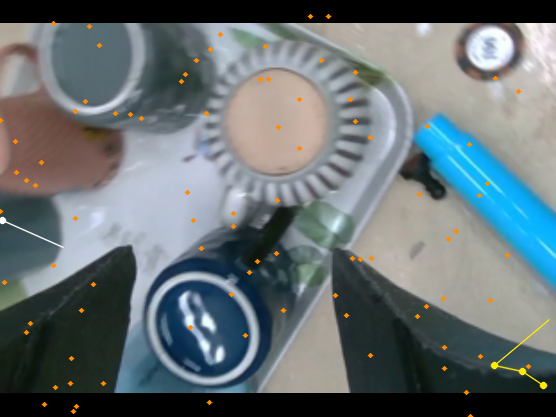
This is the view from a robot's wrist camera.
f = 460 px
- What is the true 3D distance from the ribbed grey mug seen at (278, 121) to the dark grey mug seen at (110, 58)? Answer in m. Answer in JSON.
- {"value_m": 0.107}
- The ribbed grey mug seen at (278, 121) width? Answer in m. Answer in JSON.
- {"value_m": 0.098}
